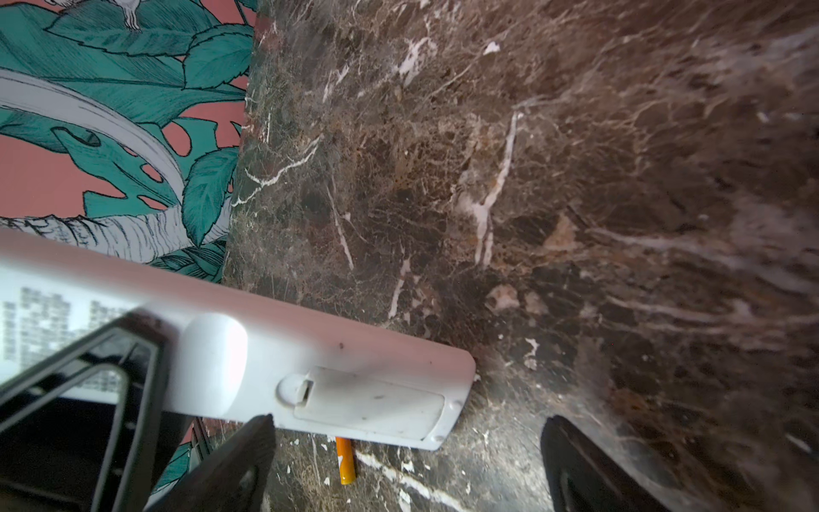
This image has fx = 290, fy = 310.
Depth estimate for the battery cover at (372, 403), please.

approx. 12.0 cm

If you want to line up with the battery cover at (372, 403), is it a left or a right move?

left

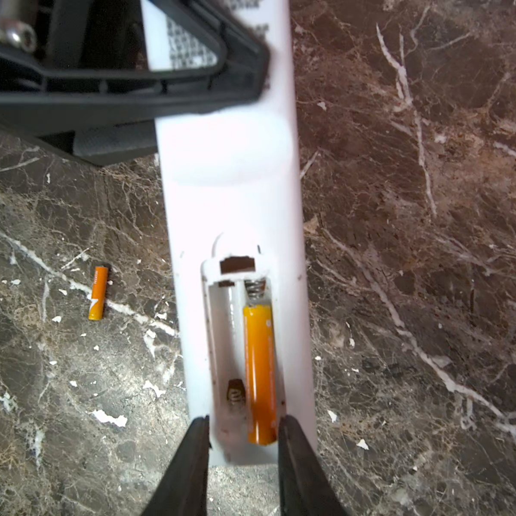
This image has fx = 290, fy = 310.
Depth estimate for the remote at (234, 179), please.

approx. 9.8 cm

